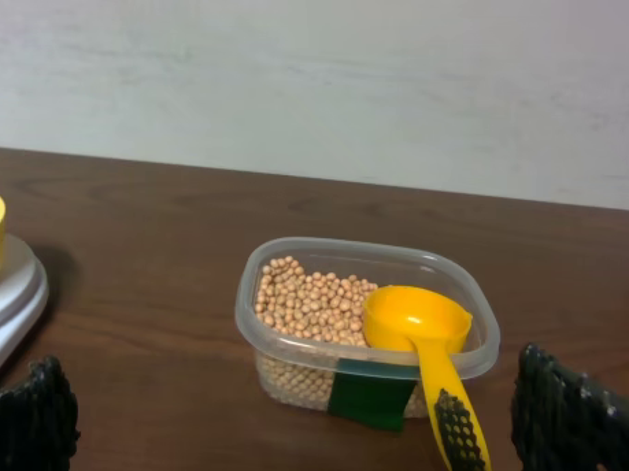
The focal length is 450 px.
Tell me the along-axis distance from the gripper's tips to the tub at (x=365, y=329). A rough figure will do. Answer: It's 6 inches.
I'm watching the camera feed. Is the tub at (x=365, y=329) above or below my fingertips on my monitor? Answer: The tub at (x=365, y=329) appears above the fingertips in the photo.
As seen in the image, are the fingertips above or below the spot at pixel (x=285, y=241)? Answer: In the image, the fingertips are below the spot at pixel (x=285, y=241).
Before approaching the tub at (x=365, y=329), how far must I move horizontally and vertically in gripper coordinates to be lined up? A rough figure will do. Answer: The gripper should go 2 inches to the right and 4 inches down.
